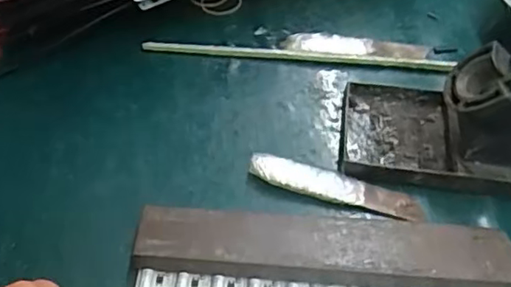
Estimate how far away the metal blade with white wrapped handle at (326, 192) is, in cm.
35.3
